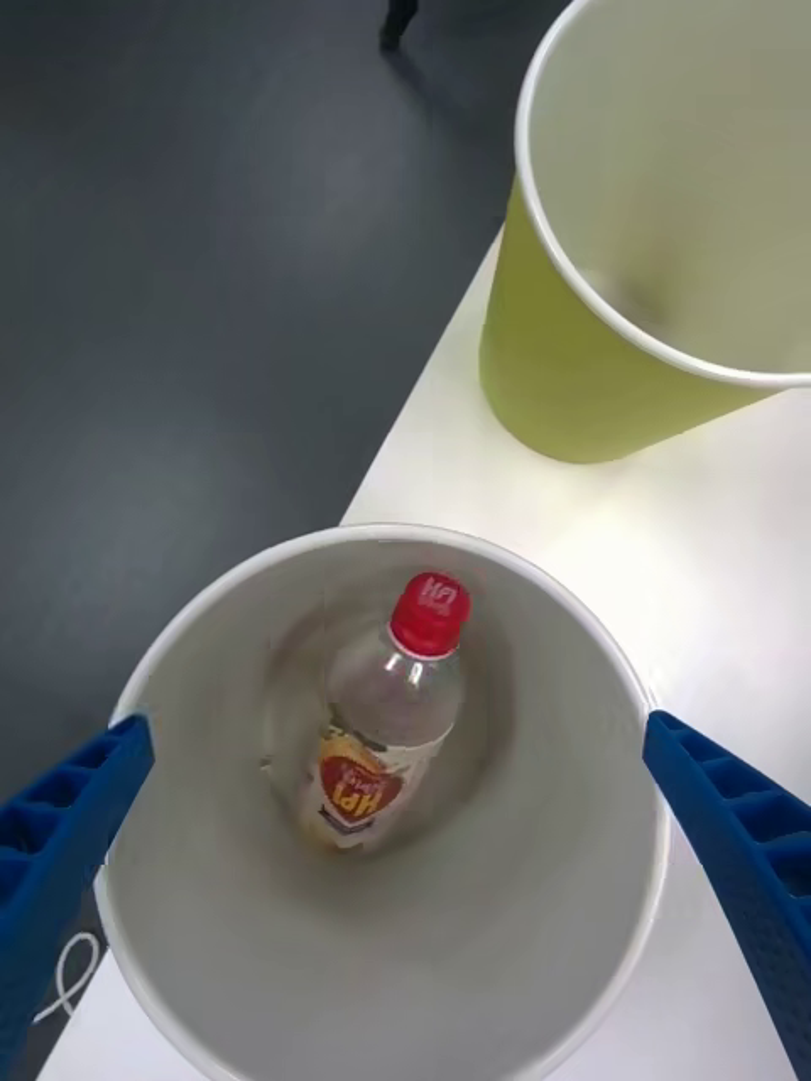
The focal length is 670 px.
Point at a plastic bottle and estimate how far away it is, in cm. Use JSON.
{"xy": [389, 703], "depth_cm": 32.1}
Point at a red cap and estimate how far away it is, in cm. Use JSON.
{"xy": [429, 613], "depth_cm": 29.9}
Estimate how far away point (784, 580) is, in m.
0.500
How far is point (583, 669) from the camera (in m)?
0.279
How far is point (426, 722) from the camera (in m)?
0.325
